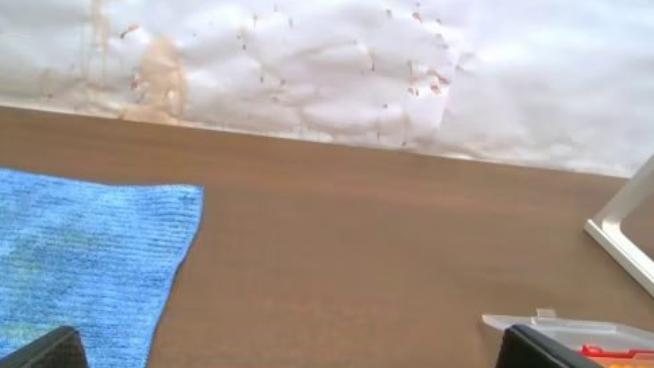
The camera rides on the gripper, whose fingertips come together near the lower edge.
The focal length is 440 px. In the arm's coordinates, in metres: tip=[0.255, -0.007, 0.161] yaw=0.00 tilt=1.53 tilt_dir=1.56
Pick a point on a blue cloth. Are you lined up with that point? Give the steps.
Blue cloth: pixel (7, 253)
Spot straight below the gripper: below the image
Offset right in the image: about -0.207 m
Offset up in the image: about 0.197 m
Image right, in the arm's axes = (cos(yaw), sin(yaw)) = (cos(0.00), sin(0.00)) = (1.000, 0.000)
Image up, in the arm's axes = (-sin(yaw), cos(yaw)) = (0.000, 1.000)
Move = offset right * image right + offset up * image up = -0.207 * (1.000, 0.000) + 0.197 * (0.000, 1.000) = (-0.207, 0.197) m
Goal = tip + move = (0.255, -0.007) + (-0.207, 0.197) = (0.048, 0.190) m
Length of the move = sqrt((-0.207)^2 + 0.197^2) = 0.286 m
Lined up (within 0.02 m)? 0.286 >= 0.02, so no
